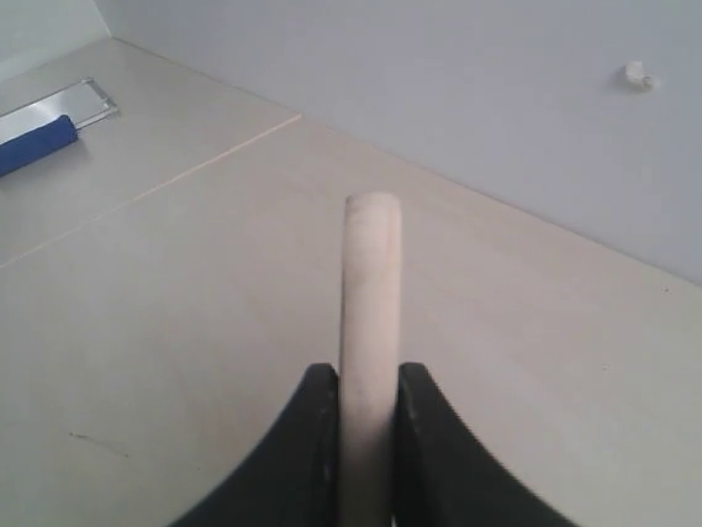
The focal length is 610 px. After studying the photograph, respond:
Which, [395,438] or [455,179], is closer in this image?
[395,438]

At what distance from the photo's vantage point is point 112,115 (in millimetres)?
1110

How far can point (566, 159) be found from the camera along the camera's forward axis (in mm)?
413

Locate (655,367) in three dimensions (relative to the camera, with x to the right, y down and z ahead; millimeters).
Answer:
(166, 56, 333)

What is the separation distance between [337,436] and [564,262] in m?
0.357

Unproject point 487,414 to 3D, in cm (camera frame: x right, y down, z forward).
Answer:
(7.6, 8.4, 34.2)

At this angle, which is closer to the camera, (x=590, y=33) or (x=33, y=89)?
(x=590, y=33)

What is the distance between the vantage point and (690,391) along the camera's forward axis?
0.315 meters

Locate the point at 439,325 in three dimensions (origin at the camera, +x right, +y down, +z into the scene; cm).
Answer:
(6.0, 4.2, 41.0)

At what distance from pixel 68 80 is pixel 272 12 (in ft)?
3.268

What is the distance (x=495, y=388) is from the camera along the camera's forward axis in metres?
0.354

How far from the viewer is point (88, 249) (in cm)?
67.4

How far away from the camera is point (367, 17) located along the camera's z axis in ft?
1.786

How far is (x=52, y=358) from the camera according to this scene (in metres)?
0.520

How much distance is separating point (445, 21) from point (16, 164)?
0.844 metres

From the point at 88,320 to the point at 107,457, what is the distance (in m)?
0.182

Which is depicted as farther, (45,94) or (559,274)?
(45,94)

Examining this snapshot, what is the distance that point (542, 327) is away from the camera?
1.251 feet

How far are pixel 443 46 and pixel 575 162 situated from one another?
0.467 feet

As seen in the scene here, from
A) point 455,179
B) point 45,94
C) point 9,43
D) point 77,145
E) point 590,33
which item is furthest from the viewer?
point 9,43

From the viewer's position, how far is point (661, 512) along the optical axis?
0.273 metres

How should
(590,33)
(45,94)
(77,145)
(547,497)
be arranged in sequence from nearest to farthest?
(547,497)
(590,33)
(77,145)
(45,94)

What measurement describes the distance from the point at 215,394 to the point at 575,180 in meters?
0.288
